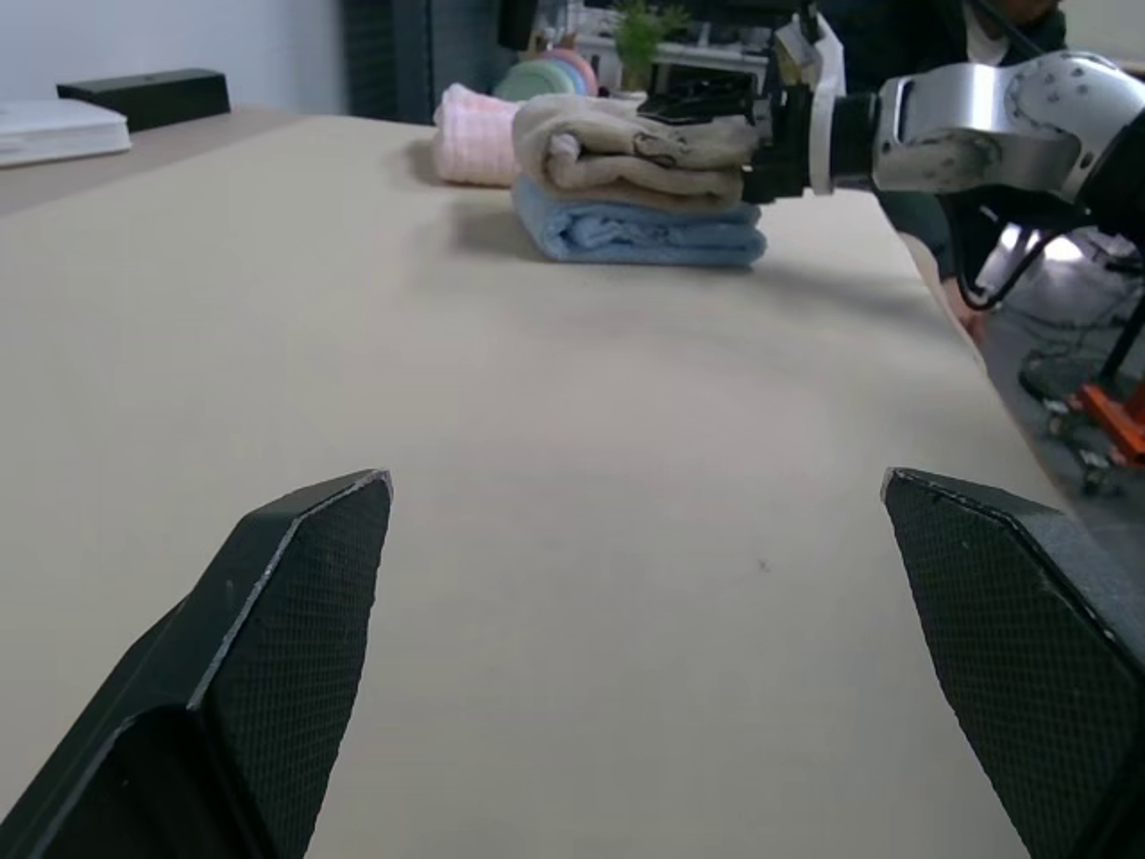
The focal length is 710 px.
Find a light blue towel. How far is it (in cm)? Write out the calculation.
Pixel: (569, 231)
Opposite edges: (519, 215), (764, 246)
Size in pixels = √((764 - 519)² + (246 - 215)²) = 247 px
Real size ≈ 16.3 cm
Distance from the camera = focal length × real size / size in pixels = 710 × 16.3 / 247 = 46.9 cm
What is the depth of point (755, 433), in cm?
28.7
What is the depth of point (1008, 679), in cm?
7.3
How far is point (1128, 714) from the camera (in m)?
0.06
